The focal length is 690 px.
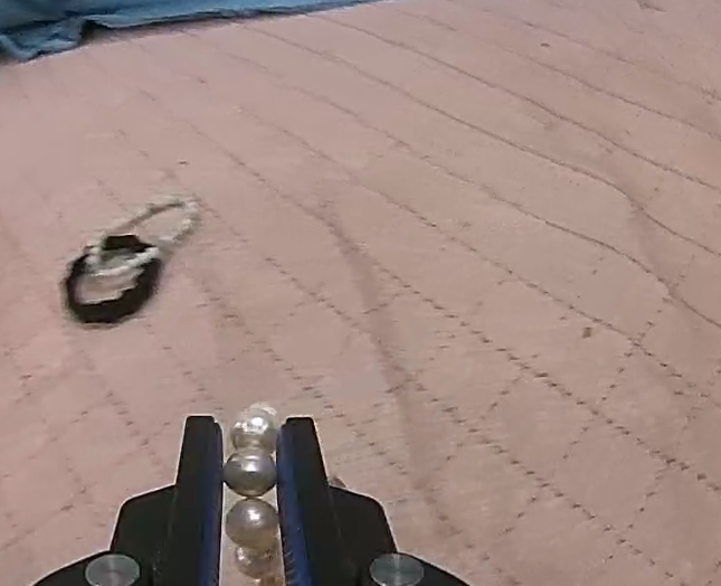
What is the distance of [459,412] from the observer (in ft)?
0.842

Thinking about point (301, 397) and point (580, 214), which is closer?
point (301, 397)

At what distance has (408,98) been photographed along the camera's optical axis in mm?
394

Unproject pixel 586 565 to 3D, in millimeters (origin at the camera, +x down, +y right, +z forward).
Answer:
(89, 77, 207)

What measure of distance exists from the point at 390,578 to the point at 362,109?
1.136ft

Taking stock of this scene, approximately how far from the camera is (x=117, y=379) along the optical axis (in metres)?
0.298

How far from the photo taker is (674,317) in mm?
261

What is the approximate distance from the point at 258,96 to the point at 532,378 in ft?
0.874

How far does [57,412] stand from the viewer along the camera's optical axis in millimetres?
291

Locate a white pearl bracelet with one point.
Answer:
(248, 493)

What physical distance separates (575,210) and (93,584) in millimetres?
280

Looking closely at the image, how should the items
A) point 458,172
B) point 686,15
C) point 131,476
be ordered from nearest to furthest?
point 131,476, point 458,172, point 686,15

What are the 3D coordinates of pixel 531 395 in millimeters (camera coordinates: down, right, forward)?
(39, 66, 255)

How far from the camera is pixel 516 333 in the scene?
0.275m

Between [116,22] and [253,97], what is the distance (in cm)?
22.0

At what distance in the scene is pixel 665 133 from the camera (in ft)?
1.084

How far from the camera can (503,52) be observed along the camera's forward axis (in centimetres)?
40.6

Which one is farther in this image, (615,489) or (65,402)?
(65,402)
